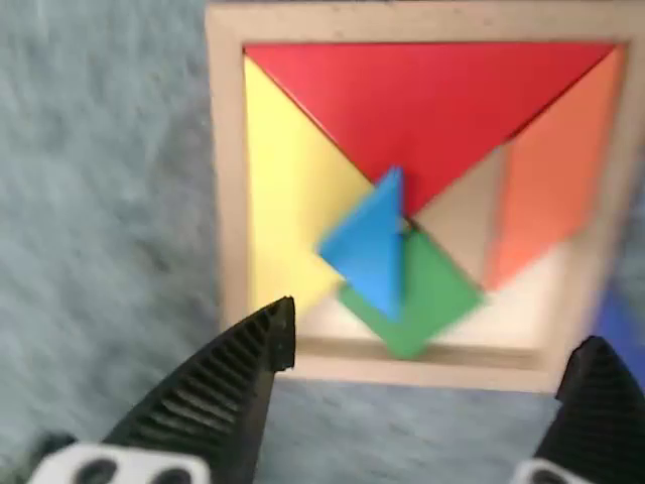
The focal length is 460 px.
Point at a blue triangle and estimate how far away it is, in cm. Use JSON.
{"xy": [364, 249], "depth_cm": 14.0}
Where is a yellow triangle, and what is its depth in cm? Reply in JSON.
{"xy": [305, 186], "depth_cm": 14.1}
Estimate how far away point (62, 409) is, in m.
0.197
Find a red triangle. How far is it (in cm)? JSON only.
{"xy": [424, 108], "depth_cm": 12.9}
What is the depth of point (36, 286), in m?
0.175
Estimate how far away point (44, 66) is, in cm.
14.4
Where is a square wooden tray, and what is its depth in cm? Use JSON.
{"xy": [514, 350], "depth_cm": 16.2}
